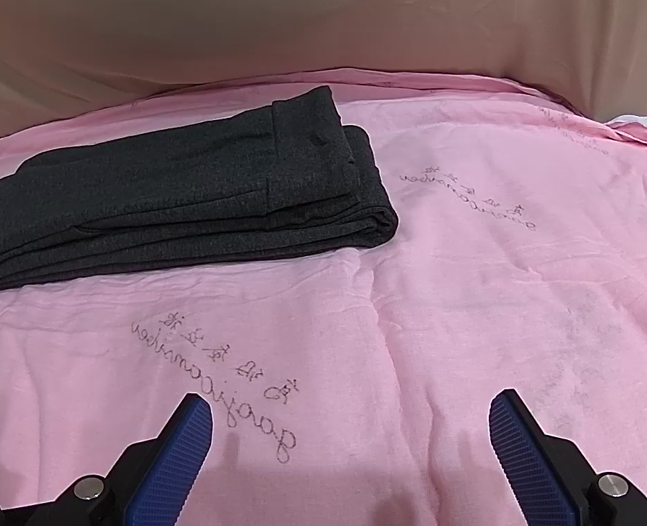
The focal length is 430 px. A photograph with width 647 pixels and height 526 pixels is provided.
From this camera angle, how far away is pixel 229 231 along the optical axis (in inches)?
9.66

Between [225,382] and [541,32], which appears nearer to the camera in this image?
[225,382]

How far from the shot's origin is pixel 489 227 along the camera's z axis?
0.277 meters

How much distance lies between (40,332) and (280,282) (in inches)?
5.76

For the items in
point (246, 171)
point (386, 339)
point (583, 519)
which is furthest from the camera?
point (246, 171)

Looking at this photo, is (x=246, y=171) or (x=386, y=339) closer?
(x=386, y=339)

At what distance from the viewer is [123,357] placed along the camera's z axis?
0.193 m

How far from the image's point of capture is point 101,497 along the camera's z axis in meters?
0.065

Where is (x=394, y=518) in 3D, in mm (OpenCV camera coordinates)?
(23, 89, 128)

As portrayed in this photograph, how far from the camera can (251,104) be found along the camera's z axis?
1.481 ft

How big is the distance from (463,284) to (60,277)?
251 millimetres

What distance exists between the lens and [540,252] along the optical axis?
0.826 feet

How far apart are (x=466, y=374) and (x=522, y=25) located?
1.358 ft

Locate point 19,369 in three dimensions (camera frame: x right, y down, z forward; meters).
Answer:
(-0.166, 0.054, 0.183)

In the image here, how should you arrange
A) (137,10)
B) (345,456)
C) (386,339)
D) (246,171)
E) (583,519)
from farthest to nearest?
1. (137,10)
2. (246,171)
3. (386,339)
4. (345,456)
5. (583,519)

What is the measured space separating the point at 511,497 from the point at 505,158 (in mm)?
309

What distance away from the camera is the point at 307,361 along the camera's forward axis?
0.189 meters

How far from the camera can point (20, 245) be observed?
223mm

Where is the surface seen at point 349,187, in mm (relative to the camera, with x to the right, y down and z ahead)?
(15, -44, 246)

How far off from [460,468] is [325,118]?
251 millimetres

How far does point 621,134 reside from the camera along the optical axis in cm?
41.3

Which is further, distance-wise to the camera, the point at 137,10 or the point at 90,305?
the point at 137,10

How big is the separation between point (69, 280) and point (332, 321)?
17.7 cm
